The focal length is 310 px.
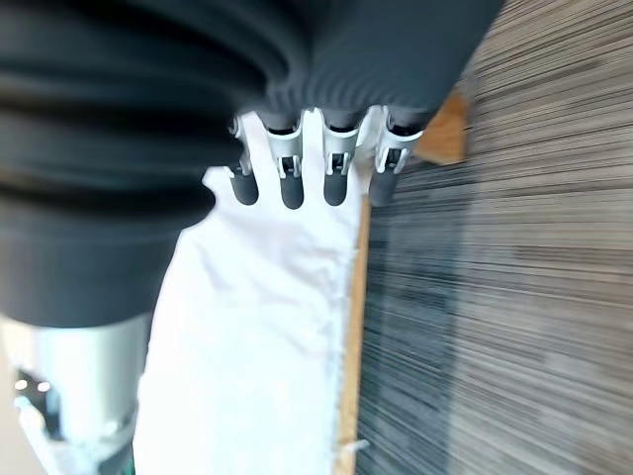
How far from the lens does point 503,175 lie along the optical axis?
0.588m

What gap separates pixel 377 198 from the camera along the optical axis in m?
0.157

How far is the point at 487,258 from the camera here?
0.606m

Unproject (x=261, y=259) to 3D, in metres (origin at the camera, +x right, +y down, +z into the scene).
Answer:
(-0.050, 0.009, 0.391)

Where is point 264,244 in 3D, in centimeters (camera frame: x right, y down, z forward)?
(-4.7, -1.0, 39.3)

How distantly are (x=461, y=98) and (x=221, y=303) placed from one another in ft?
2.105

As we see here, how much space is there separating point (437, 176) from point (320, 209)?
393 mm

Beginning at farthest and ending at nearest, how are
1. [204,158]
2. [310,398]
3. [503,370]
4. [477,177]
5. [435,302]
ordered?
1. [435,302]
2. [477,177]
3. [503,370]
4. [310,398]
5. [204,158]

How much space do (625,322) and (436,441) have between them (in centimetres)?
42.0

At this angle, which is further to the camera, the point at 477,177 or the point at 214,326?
the point at 477,177

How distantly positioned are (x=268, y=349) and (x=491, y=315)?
0.450 meters

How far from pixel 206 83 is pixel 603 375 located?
663 mm

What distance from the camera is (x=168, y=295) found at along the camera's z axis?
0.347m

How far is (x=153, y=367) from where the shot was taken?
345 mm

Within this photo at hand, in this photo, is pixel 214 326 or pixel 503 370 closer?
pixel 214 326

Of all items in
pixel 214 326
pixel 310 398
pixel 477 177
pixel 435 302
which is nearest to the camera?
pixel 214 326

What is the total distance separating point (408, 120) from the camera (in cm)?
9.7

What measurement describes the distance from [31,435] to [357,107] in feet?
0.470

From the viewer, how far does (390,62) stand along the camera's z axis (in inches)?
2.66

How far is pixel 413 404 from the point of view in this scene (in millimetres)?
720

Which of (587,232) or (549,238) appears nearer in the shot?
(587,232)

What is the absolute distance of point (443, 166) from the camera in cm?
68.1

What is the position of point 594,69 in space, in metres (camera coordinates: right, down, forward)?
(0.467, -0.291, 0.488)
